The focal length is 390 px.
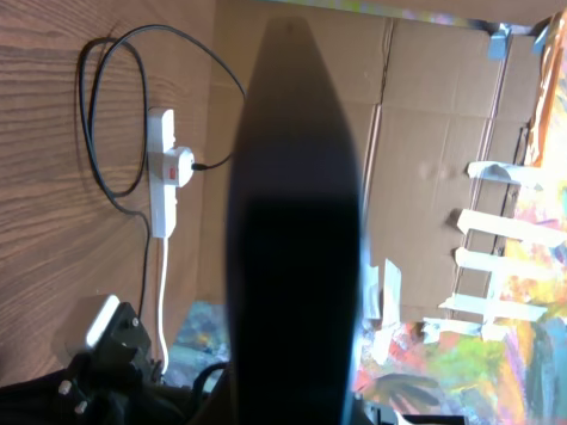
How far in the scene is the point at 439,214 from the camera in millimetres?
1091

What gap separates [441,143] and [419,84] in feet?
0.56

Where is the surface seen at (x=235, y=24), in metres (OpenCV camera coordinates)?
(-0.118, -0.466, 0.961)

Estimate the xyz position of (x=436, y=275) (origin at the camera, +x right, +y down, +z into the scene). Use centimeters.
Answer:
(45.2, 18.5, 113.7)

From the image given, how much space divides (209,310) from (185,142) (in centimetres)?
57.2

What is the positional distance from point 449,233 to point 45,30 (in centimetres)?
106.1

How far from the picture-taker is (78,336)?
217 millimetres

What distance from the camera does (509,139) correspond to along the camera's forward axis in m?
1.04

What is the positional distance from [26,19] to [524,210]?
47.50 inches

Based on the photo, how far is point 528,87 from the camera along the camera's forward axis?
101.0 centimetres

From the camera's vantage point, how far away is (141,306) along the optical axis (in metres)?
0.61

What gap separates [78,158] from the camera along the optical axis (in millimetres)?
371

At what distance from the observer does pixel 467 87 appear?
1.01m

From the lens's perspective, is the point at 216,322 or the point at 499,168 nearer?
the point at 499,168

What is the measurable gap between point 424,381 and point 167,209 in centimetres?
103.3

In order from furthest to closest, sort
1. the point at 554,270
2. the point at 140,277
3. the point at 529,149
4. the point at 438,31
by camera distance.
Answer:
the point at 554,270 > the point at 529,149 > the point at 438,31 > the point at 140,277

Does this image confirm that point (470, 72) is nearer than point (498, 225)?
Yes

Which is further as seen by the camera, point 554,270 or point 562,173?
point 554,270

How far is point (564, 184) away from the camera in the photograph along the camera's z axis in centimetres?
108.2

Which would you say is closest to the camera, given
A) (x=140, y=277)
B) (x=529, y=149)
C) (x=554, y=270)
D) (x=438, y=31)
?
(x=140, y=277)

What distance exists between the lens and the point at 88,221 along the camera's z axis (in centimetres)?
40.6

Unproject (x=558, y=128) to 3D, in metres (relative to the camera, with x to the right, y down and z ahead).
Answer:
(0.752, -0.231, 1.042)

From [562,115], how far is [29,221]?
48.65 inches
